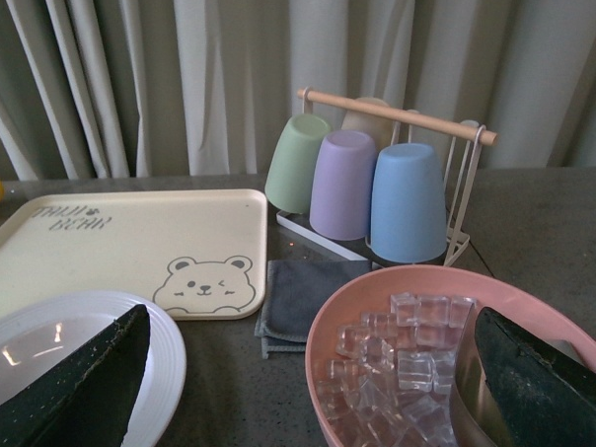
Does the part of the white plate near (20,345) fall inside the left half of the frame?
yes
Which side of the photo is the cream bear tray near (186,250) not on, right or left?
right
